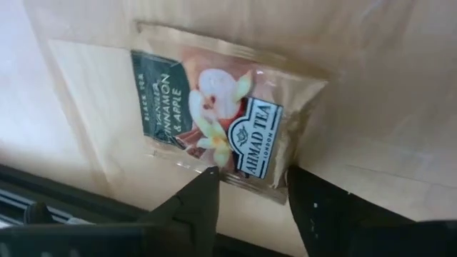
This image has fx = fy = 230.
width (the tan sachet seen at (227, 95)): 7 cm
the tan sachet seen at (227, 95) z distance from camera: 8 cm
